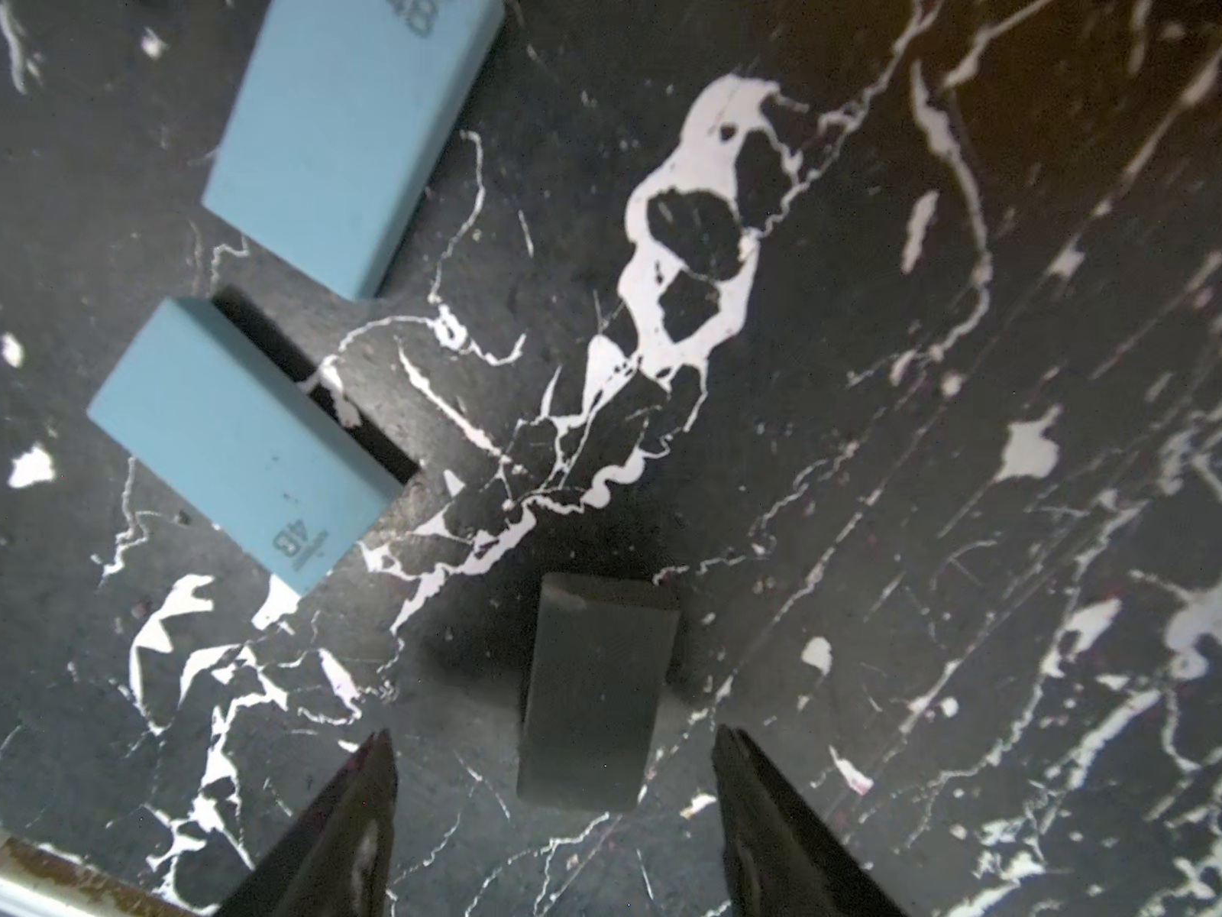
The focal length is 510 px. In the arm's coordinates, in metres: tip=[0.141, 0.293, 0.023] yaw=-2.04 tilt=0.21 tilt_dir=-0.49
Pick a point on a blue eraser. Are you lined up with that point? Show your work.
Blue eraser: at (360, 74)
Spot straight below the gripper: (563, 740)
Gap right in the picture ≈ -0.028 m
Gap up in the picture ≈ 0.102 m
Picture right, in the arm's axes = (cos(yaw), sin(yaw)) = (cos(-2.04), sin(-2.04)) = (-0.452, -0.892)
Picture up, in the arm's axes = (-sin(yaw), cos(yaw)) = (0.892, -0.452)
Move = gap right × picture right + gap up × picture up = -0.028 × (-0.452, -0.892) + 0.102 × (0.892, -0.452) = (0.104, -0.021) m
Goal = tip + move = (0.141, 0.293) + (0.104, -0.021) = (0.245, 0.272) m
Length of the move = √(0.104² + (-0.021)²) = 0.106 m
Lined up (within 0.02 m)? 0.106 ≥ 0.02, so no
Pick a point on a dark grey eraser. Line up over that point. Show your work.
Dark grey eraser: at (605, 622)
Spot straight below the gripper: (563, 740)
Gap right in the picture ≈ 0.007 m
Gap up in the picture ≈ 0.024 m
Picture right, in the arm's axes = (cos(yaw), sin(yaw)) = (cos(-2.04), sin(-2.04)) = (-0.452, -0.892)
Picture up, in the arm's axes = (-sin(yaw), cos(yaw)) = (0.892, -0.452)
Move = gap right × picture right + gap up × picture up = 0.007 × (-0.452, -0.892) + 0.024 × (0.892, -0.452) = (0.018, -0.017) m
Goal = tip + move = (0.141, 0.293) + (0.018, -0.017) = (0.159, 0.276) m
Length of the move = √(0.018² + (-0.017)²) = 0.025 m
Already lined up (within 0.02 m)? 0.025 ≥ 0.02, so no
